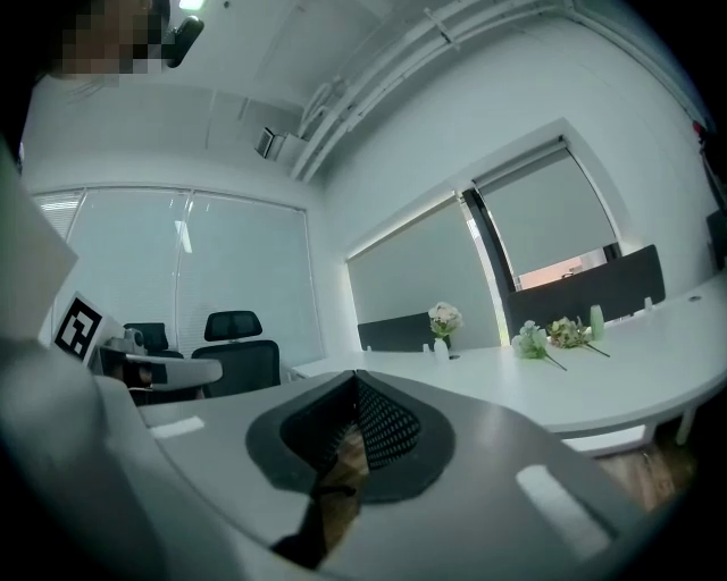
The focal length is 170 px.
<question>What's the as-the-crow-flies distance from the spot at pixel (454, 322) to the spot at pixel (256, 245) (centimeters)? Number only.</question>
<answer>159.6</answer>
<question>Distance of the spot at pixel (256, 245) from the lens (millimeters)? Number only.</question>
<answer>1357</answer>
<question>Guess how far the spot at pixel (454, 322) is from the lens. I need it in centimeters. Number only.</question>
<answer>71.2</answer>
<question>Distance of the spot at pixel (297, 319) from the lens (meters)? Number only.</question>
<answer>1.431</answer>
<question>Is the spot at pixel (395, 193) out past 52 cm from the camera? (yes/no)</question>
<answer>yes</answer>
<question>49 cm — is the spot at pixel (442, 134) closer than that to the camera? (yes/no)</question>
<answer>no</answer>
